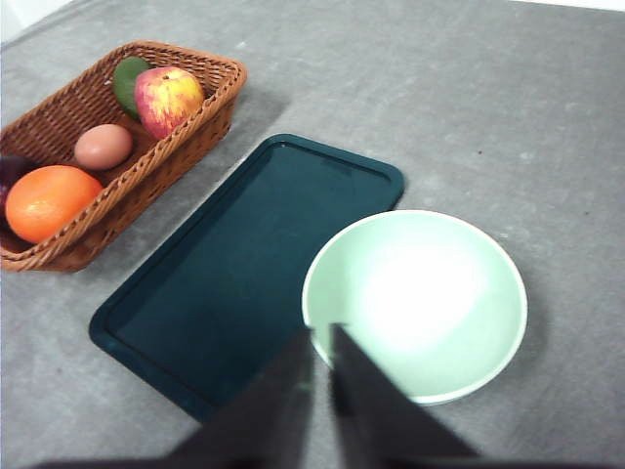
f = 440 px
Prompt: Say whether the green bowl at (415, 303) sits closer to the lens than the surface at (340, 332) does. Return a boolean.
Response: False

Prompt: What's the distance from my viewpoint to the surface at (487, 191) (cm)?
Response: 39.1 cm.

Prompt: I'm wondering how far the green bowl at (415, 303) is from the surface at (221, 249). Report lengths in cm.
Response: 17.3 cm.

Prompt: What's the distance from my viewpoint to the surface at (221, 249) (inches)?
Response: 15.3 in.

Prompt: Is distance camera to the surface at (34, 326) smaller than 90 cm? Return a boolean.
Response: True

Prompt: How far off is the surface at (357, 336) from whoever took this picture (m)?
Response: 0.327 m.

